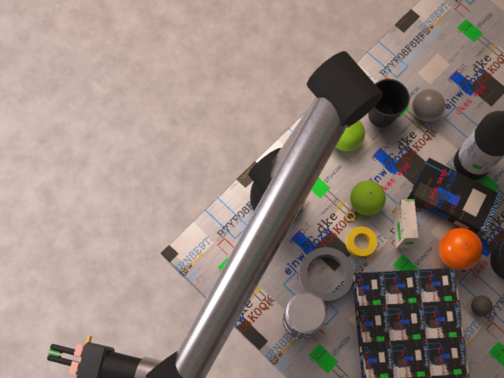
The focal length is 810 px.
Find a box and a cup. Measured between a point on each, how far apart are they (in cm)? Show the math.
Box: pixel (455, 197), depth ~ 158.3 cm
Cup: pixel (389, 102), depth ~ 166.4 cm
Offset in the image plane ~ 22.6 cm
Depth offset = 166.4 - 158.3 = 8.1 cm
Distance = sqrt(offset in the image plane**2 + depth offset**2) = sqrt(22.6**2 + 8.1**2) = 24.0 cm
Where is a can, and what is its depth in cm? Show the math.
Location: (304, 316)
Opposite edges: (287, 307), (323, 325)
Span in pixels = sqrt((323 - 287)**2 + (325 - 307)**2) = 40 px
True span ~ 7.1 cm
Depth = focal length * true span / span in pixels = 810 * 7.1 / 40 = 143.8 cm
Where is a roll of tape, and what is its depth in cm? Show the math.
Location: (365, 234)
Opposite edges: (351, 231), (372, 253)
Span in pixels = sqrt((372 - 351)**2 + (253 - 231)**2) = 30 px
True span ~ 5.8 cm
Depth = focal length * true span / span in pixels = 810 * 5.8 / 30 = 156.6 cm
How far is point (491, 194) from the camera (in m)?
1.586
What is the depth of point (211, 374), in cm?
235.5
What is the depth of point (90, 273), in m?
2.433
